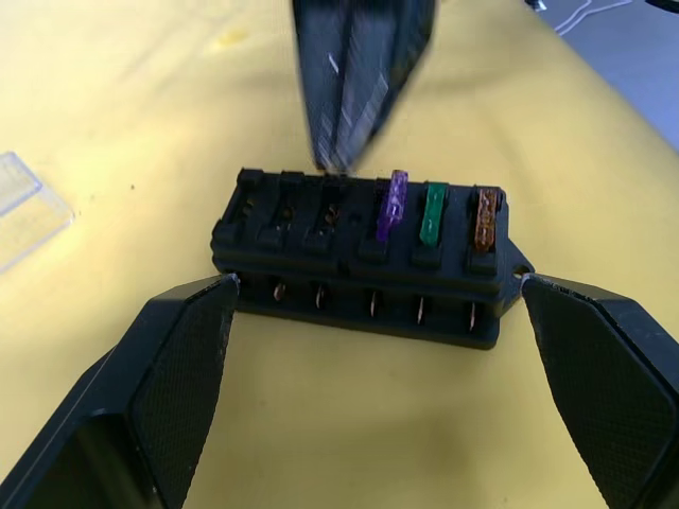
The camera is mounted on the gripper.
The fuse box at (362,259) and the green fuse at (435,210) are 2.7 cm apart.
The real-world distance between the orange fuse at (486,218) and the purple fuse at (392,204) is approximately 2.8 cm.
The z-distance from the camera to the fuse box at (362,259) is 12.3 cm.
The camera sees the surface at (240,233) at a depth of 13.5 cm.
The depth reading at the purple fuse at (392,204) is 12.5 cm.
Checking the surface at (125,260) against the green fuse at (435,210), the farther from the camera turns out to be the surface at (125,260).
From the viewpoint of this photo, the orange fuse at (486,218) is 12.2 cm away.
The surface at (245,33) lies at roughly 24.9 cm from the camera.
